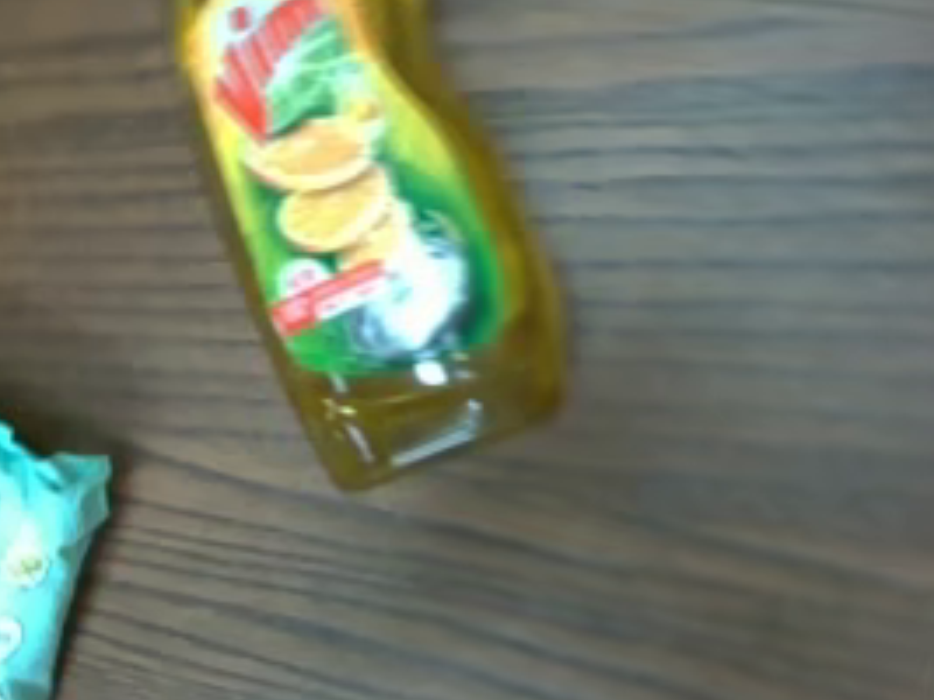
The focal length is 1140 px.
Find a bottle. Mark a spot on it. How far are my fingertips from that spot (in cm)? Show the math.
Where the fingertips would meet: pixel (400, 657), depth ≈ 9.5 cm
Bottle: pixel (393, 274), depth ≈ 23.2 cm
Ahead = object depth - fingertip depth = 23.2 - 9.5 = 13.7 cm
Right of the fingertips ≈ -0.2 cm
Down from the fingertips ≈ -2.8 cm
Total distance = √(ahead² + right² + down²) = √(13.7² + (-0.2)² + (-2.8)²) = 14.0 cm
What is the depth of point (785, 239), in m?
0.262
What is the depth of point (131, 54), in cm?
29.7
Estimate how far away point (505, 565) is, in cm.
26.8
